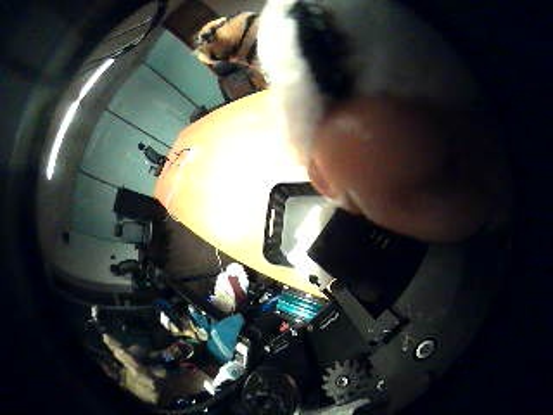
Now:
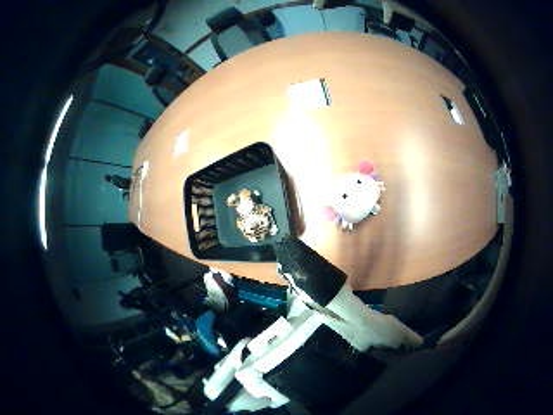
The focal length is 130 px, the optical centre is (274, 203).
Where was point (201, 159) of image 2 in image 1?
[276, 168]
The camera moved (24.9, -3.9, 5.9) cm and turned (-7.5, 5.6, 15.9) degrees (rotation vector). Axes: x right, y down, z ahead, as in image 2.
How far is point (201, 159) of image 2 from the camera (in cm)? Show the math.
Same point in image 1: (276, 168)
Lens distortion: too large to triangulate
Depth by eye ≈ 58.2 cm
